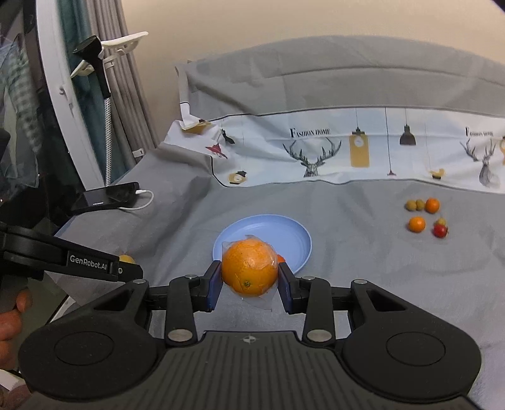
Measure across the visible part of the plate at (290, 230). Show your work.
True span ≈ 19.5 cm
Edge pixels: (220, 233), (312, 248)
Span in pixels = √((312 − 220)² + (248 − 233)²) = 93 px
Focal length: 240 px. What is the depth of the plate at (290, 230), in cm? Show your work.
Distance = focal length × true span ÷ span in pixels = 240 × 19.5 ÷ 93 = 50.3 cm
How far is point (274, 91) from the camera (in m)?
0.663
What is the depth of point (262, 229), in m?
0.522
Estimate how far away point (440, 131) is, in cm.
52.5
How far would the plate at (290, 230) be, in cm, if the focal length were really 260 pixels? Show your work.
Distance = focal length × true span ÷ span in pixels = 260 × 19.5 ÷ 93 = 54.5 cm
